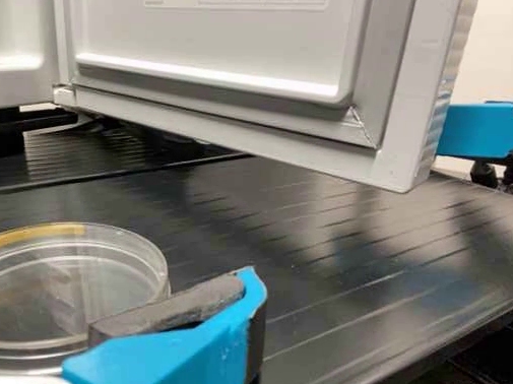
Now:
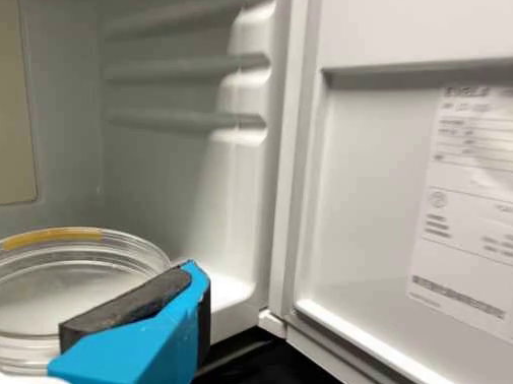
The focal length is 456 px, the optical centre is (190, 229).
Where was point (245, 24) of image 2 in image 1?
out of view
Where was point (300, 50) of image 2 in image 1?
out of view
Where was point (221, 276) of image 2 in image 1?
[13, 55]
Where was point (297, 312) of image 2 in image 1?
[79, 67]
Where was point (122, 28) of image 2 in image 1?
out of view
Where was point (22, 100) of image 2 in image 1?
out of view
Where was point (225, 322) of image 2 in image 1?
[14, 85]
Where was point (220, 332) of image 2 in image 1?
[11, 95]
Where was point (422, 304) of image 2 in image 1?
[154, 7]
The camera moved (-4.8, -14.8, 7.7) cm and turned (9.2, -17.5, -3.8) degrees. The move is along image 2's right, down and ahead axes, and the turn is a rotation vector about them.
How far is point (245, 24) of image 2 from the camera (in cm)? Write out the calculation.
In image 1: out of view, so can't triangulate
Estimated depth ≈ 35.9 cm
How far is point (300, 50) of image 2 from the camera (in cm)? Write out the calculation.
In image 1: out of view, so can't triangulate
Estimated depth ≈ 32.4 cm
